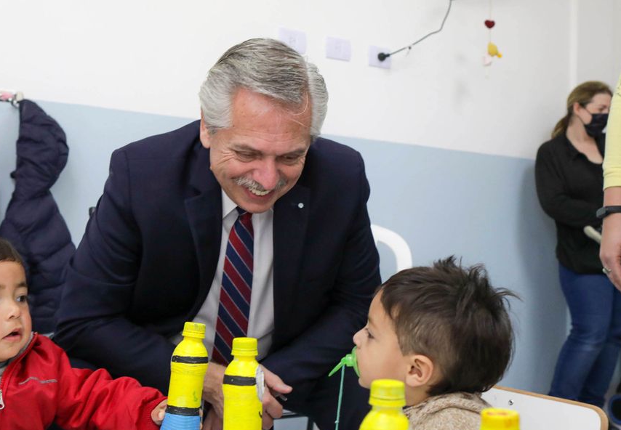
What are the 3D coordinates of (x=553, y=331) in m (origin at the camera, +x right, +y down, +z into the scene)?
(1.23, 0.59, 3.97)

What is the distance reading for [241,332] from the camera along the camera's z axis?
1.53 meters

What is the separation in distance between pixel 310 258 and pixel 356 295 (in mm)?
153

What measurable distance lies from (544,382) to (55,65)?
8.97 feet

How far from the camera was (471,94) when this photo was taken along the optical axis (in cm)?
367

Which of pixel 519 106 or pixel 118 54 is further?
pixel 519 106

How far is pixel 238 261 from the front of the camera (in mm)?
1512

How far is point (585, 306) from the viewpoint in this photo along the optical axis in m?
3.45

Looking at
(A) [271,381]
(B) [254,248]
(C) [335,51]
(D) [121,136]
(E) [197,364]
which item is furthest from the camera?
(C) [335,51]

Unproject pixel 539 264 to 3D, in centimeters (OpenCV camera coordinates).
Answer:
(114, 25, 393)

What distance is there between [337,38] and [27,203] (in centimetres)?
139

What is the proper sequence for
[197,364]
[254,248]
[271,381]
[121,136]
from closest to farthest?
[197,364] → [271,381] → [254,248] → [121,136]

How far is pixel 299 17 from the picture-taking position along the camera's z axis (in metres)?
3.07

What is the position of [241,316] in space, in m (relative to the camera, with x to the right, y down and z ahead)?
(-0.13, 0.19, 1.53)

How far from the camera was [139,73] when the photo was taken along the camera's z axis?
2702 millimetres

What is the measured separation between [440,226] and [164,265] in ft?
7.23

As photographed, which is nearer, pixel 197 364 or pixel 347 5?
pixel 197 364

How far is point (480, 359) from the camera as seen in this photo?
1.17 metres

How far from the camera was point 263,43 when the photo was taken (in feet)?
4.37

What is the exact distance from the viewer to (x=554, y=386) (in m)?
3.59

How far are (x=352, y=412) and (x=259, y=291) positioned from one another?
0.29m

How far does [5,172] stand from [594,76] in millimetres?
3027

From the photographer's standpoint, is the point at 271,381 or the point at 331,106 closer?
the point at 271,381
